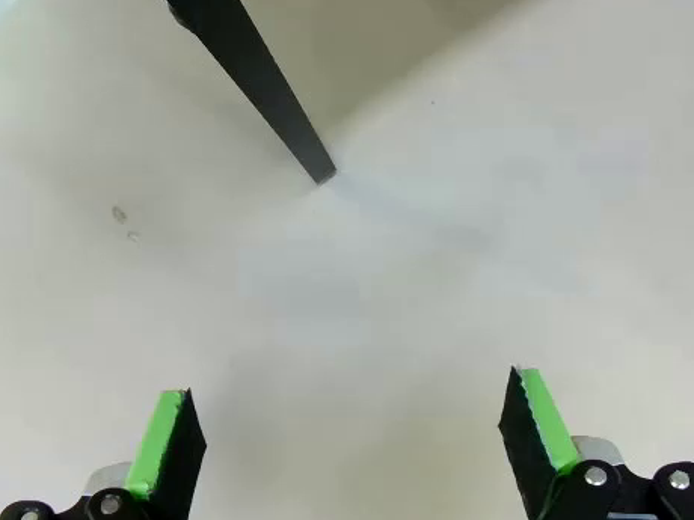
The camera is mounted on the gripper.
Question: Tell me how far it is between pixel x=335, y=388 and pixel x=88, y=18. Give it in cm. No need to be exact. Just the number.
Answer: 23

Question: What is the depth value of pixel x=115, y=338? Give it in cm. No need to be exact. Just the number.
Answer: 24

Question: Looking at this photo, what's the depth of pixel x=374, y=487? Give it in cm. No need to be exact. Just the number.
Answer: 23

